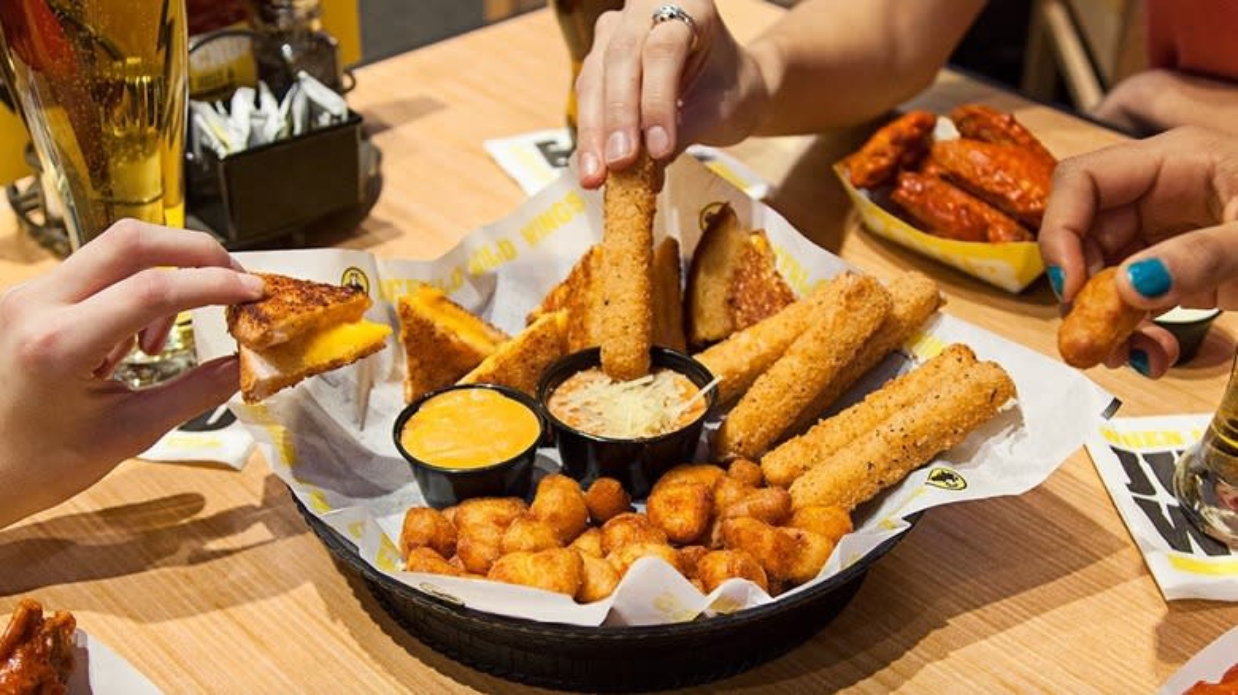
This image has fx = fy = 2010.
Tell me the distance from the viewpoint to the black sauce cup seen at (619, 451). That's 81.6 cm.
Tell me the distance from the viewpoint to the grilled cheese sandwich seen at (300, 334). That's 77.1 cm.
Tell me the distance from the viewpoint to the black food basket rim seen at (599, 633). That's 71.0 cm.
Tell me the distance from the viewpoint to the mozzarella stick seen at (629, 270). That's 86.9 cm.
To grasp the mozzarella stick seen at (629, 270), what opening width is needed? Close to 2.1 cm.
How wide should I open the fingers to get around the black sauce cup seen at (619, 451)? Just about 6.3 cm.
